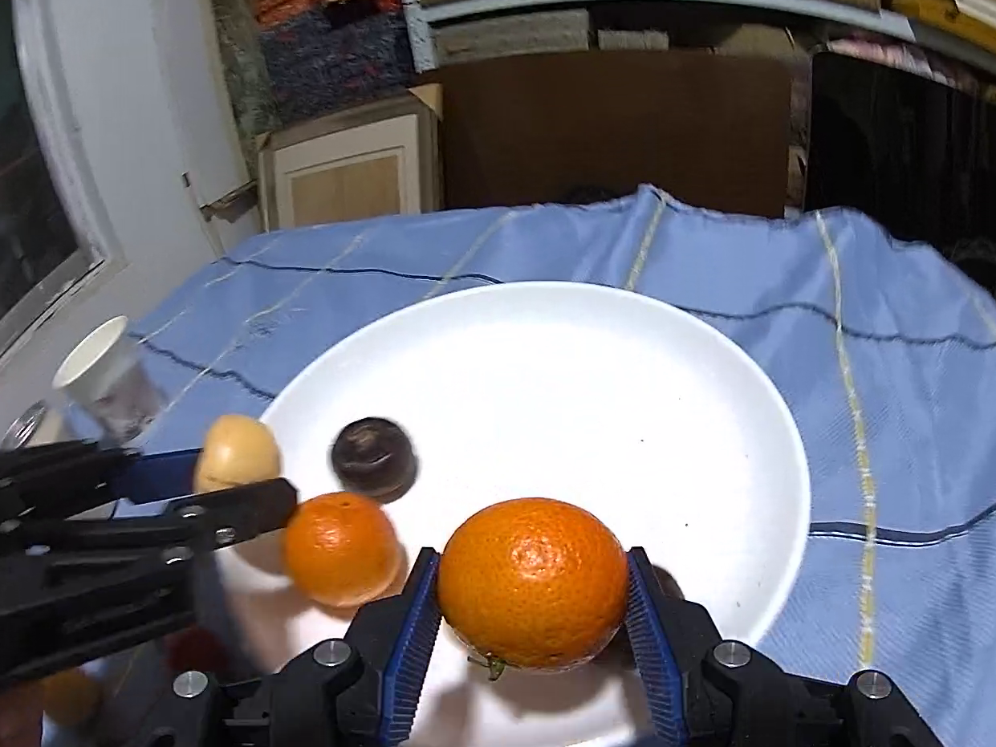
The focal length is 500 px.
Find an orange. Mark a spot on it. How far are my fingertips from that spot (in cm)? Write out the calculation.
Where the fingertips would meet: pixel (538, 571), depth ~ 12.9 cm
Orange: pixel (533, 578), depth ~ 9.6 cm
Forward = object depth - fingertip depth = 9.6 - 12.9 = -3.3 cm
Right of the fingertips ~ -0.1 cm
Down from the fingertips ~ -0.8 cm
Distance = sqrt(forward**2 + right**2 + down**2) = sqrt((-3.3)**2 + (-0.1)**2 + (-0.8)**2) = 3.4 cm
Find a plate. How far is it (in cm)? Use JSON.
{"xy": [604, 400], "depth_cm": 25.3}
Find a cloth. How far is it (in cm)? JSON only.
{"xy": [930, 603], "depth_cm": 14.6}
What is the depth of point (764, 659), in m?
0.070
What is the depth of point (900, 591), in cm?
15.9
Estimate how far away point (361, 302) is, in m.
0.379
